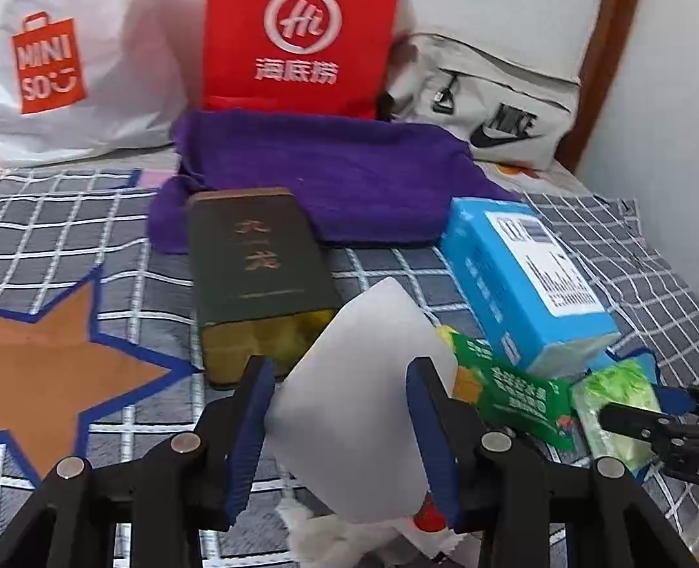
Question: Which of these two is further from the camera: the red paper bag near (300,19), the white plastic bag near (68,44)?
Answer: the red paper bag

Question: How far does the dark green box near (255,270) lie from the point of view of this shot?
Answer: 21.0 cm

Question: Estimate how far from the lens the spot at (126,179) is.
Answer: 34.9 cm

